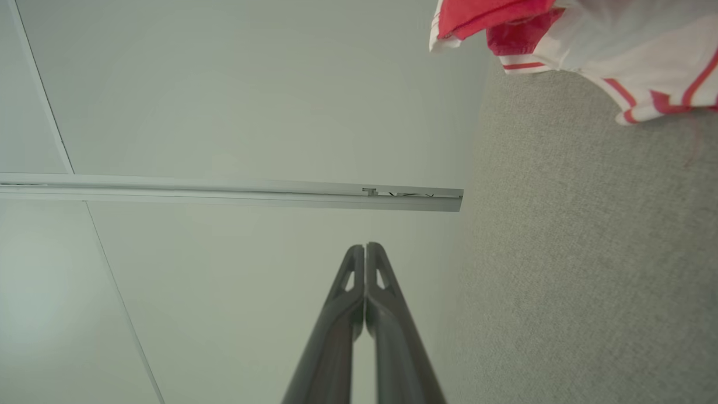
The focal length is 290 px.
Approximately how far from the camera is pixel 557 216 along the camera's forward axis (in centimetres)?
19.6

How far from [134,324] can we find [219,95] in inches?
31.86

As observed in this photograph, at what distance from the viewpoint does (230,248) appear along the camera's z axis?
80.7 cm

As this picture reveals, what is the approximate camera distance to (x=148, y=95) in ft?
2.14

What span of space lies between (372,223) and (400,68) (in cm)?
38.3

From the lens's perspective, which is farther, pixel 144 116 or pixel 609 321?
pixel 144 116

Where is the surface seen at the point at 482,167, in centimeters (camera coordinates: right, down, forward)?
(14.5, -4.1, 34.2)

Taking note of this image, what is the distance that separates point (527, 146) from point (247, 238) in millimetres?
734

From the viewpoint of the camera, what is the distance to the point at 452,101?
67.9 centimetres

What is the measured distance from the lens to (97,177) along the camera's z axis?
2.342ft

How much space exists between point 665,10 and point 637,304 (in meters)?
0.14

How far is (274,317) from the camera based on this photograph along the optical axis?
0.90 metres

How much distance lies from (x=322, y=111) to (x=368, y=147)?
13.5 centimetres

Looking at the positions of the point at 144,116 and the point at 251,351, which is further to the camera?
the point at 251,351

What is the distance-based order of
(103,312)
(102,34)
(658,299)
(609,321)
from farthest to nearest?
1. (103,312)
2. (102,34)
3. (609,321)
4. (658,299)

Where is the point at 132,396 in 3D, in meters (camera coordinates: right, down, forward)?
(-0.889, 0.759, 1.029)

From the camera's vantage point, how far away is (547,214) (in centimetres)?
20.6

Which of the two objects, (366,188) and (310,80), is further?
(366,188)

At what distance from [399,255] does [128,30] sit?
2.671 feet

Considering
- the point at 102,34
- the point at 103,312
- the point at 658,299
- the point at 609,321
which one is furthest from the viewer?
the point at 103,312

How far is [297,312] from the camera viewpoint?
2.924 feet

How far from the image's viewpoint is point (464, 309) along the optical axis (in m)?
0.35

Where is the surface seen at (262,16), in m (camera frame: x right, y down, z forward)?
(-0.200, -0.381, 0.611)
